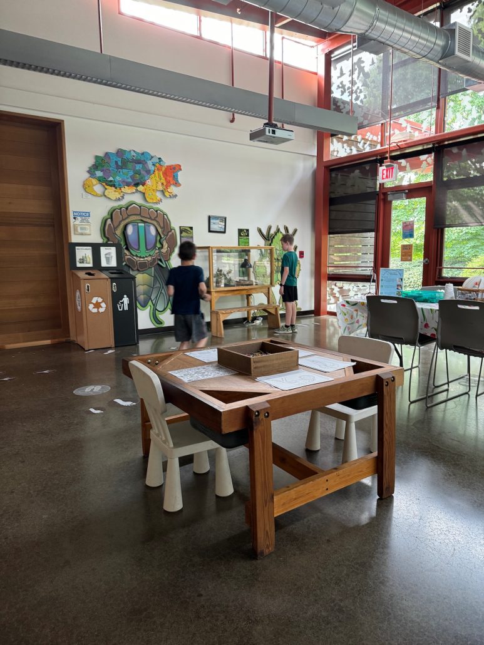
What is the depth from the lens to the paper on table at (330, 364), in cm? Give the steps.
Opposite edges: (299, 360), (347, 367)
True size parallel to the image plane ≈ 26.3 cm
Size in the image = √((347 - 299)² + (367 - 360)²) = 49 px
Focal length ≈ 440 px
Distance from the camera = focal length · true size / size in the image = 440 · 26.3 / 49 = 236.2 cm
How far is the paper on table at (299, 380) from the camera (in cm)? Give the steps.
Opposite edges: (256, 379), (333, 378)
True size parallel to the image plane ≈ 36.5 cm
Size in the image = √((333 - 256)² + (379 - 378)²) = 77 px
Distance from the camera = focal length · true size / size in the image = 440 · 36.5 / 77 = 208.6 cm
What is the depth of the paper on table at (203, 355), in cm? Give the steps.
Opposite edges: (185, 354), (217, 350)
True size parallel to the image plane ≈ 19.4 cm
Size in the image = √((217 - 185)² + (354 - 350)²) = 32 px
Distance from the camera = focal length · true size / size in the image = 440 · 19.4 / 32 = 266.8 cm
